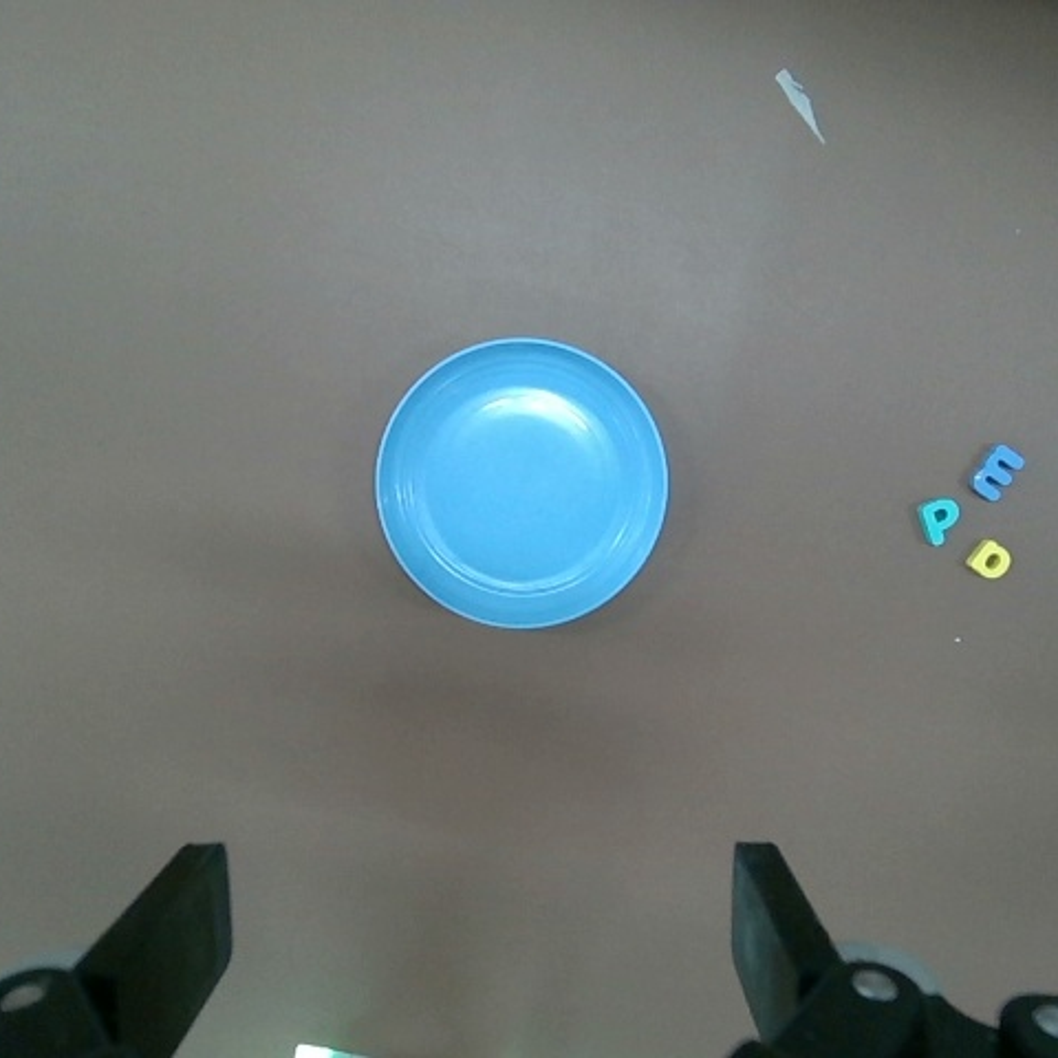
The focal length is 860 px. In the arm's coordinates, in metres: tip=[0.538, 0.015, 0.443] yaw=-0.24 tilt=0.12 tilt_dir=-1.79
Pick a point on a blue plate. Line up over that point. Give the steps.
Blue plate: at (523, 463)
Going straight down, the gripper lands at: (522, 500)
Gap right in the picture ≈ 0.001 m
Gap up in the picture ≈ 0.025 m
Picture right, in the arm's axes = (cos(yaw), sin(yaw)) = (cos(-0.24), sin(-0.24)) = (0.971, -0.238)
Picture up, in the arm's axes = (-sin(yaw), cos(yaw)) = (0.238, 0.971)
Move = gap right * picture right + gap up * picture up = 0.001 * (0.971, -0.238) + 0.025 * (0.238, 0.971) = (0.007, 0.024) m
New position = tip + move = (0.538, 0.015) + (0.007, 0.024) = (0.545, 0.039) m
Length of the move = sqrt(0.007^2 + 0.024^2) = 0.025 m
Lined up to begin with (within 0.02 m)? 0.025 >= 0.02, so no
